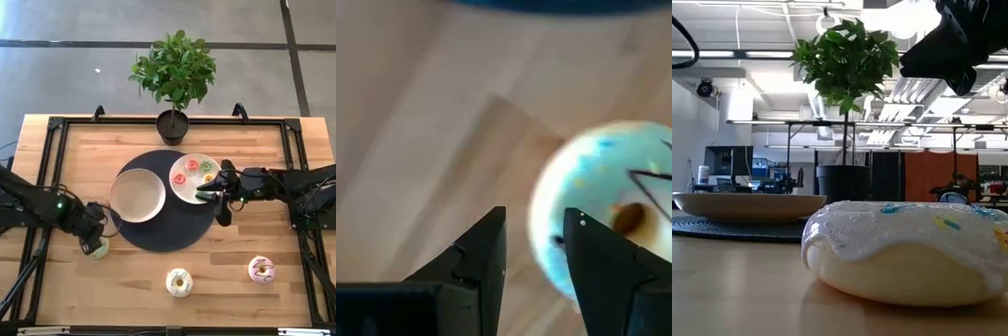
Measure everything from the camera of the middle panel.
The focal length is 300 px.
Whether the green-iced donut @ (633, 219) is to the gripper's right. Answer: yes
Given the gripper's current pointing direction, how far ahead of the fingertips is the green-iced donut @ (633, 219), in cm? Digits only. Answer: 1.3
